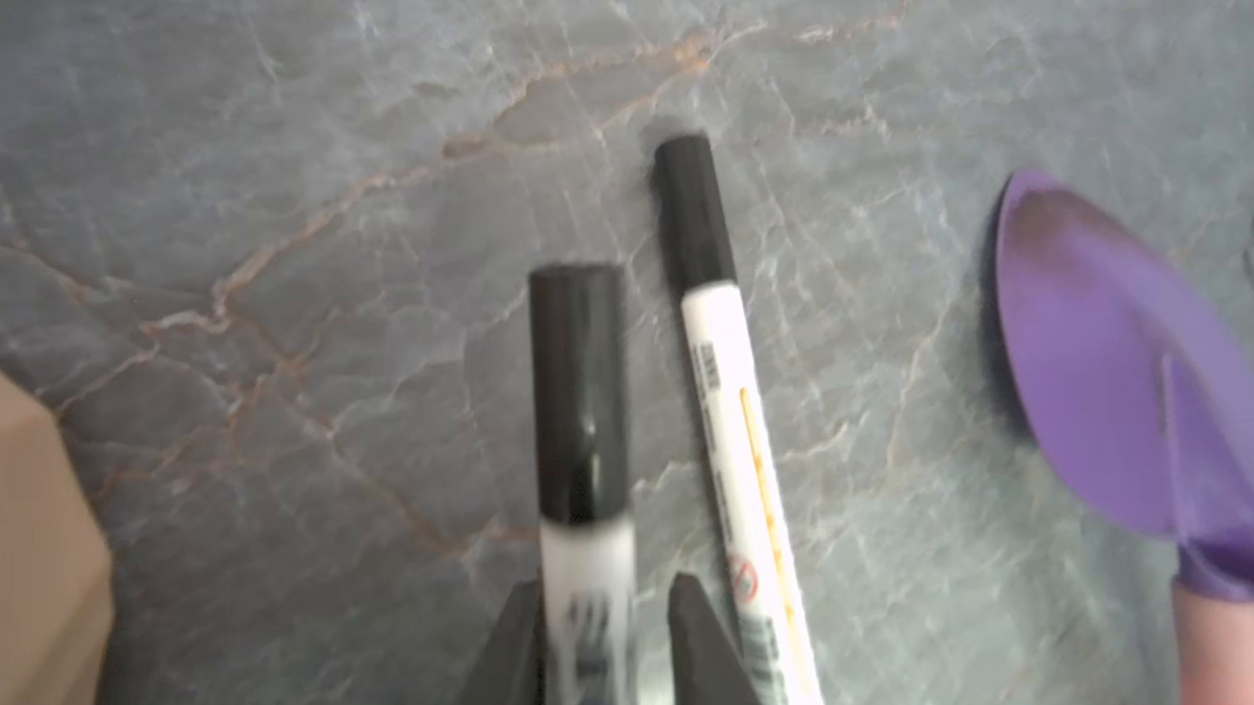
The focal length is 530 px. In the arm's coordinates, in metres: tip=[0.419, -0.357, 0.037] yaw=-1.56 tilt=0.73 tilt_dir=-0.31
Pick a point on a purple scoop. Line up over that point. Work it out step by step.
Purple scoop: at (1152, 421)
Where the gripper would land: (592, 617)
Error right in the picture ≈ 0.142 m
Error up in the picture ≈ 0.032 m
Picture right, in the arm's axes = (cos(yaw), sin(yaw)) = (cos(-1.56), sin(-1.56)) = (0.011, -1.000)
Picture up, in the arm's axes = (-sin(yaw), cos(yaw)) = (1.000, 0.011)
Move = error right × picture right + error up × picture up = 0.142 × (0.011, -1.000) + 0.032 × (1.000, 0.011) = (0.034, -0.142) m
Target = tip + move = (0.419, -0.357) + (0.034, -0.142) = (0.453, -0.499) m
Length of the move = √(0.034² + (-0.142)²) = 0.146 m
Already lined up (within 0.02 m)? 0.146 ≥ 0.02, so no
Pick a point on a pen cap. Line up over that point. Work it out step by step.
Pen cap: at (698, 242)
Where the gripper would land: (592, 617)
Error right in the picture ≈ 0.026 m
Error up in the picture ≈ 0.070 m
Picture right, in the arm's axes = (cos(yaw), sin(yaw)) = (cos(-1.56), sin(-1.56)) = (0.011, -1.000)
Picture up, in the arm's axes = (-sin(yaw), cos(yaw)) = (1.000, 0.011)
Move = error right × picture right + error up × picture up = 0.026 × (0.011, -1.000) + 0.070 × (1.000, 0.011) = (0.070, -0.025) m
Target = tip + move = (0.419, -0.357) + (0.070, -0.025) = (0.489, -0.382) m
Length of the move = √(0.070² + (-0.025)²) = 0.074 m
Already lined up (within 0.02 m)? 0.074 ≥ 0.02, so no
